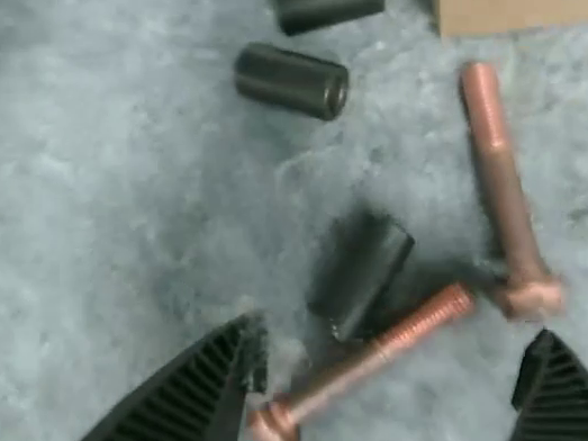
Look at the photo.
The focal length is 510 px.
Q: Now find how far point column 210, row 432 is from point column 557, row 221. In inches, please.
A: 4.3
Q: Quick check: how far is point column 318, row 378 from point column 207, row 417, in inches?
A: 2.5
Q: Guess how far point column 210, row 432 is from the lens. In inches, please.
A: 3.6
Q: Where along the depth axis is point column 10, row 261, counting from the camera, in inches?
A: 7.9
